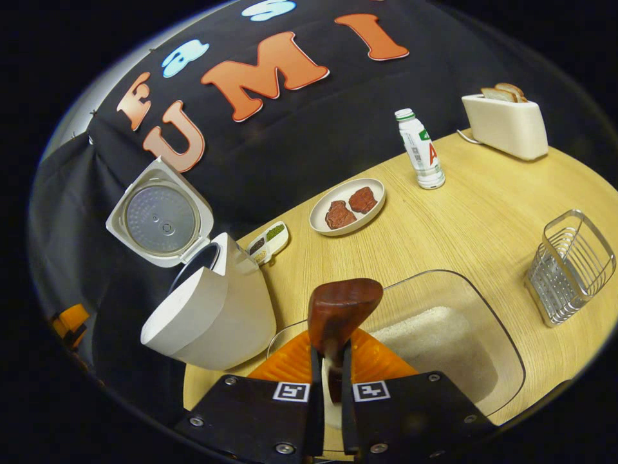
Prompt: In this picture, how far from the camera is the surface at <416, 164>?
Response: 34.8 cm

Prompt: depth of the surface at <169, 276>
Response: 89.9 cm

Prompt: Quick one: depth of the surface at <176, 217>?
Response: 42.5 cm

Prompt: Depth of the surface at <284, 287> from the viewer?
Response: 42.3 cm

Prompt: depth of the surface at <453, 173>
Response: 37.4 cm

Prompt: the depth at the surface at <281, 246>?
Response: 55.3 cm

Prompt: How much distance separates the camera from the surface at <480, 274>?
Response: 19.3 cm

